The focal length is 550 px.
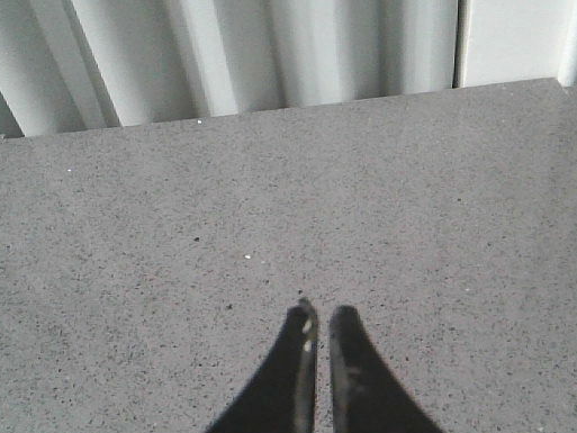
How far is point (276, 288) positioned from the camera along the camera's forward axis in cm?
47.3

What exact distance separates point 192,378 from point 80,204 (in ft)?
0.85

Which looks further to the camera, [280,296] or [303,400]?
[280,296]

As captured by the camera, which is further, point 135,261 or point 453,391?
point 135,261

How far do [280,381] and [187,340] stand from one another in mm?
379

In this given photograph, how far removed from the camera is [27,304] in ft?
1.64

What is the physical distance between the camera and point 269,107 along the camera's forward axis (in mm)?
701

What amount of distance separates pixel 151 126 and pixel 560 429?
53.3 cm

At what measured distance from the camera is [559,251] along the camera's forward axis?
1.501 feet

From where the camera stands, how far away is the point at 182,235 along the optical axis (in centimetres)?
53.6

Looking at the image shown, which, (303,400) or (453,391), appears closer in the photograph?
(303,400)

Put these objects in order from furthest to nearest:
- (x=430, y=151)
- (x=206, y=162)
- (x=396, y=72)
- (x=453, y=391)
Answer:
1. (x=396, y=72)
2. (x=206, y=162)
3. (x=430, y=151)
4. (x=453, y=391)

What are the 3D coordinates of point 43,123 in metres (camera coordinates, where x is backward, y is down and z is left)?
(-0.710, -0.118, 0.306)

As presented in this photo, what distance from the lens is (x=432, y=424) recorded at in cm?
7.3

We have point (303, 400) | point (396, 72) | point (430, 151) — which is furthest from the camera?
point (396, 72)

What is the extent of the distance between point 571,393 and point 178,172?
427mm

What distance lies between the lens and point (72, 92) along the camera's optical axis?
27.57 inches

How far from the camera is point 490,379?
1.267 ft

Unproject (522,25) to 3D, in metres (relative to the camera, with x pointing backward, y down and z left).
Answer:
(-0.600, -0.214, -0.262)

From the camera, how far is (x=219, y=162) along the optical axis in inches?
24.12

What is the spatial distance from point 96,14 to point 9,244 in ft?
0.85

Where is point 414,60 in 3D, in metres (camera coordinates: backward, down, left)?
(-0.643, -0.186, -0.150)

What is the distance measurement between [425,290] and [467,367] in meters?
0.07
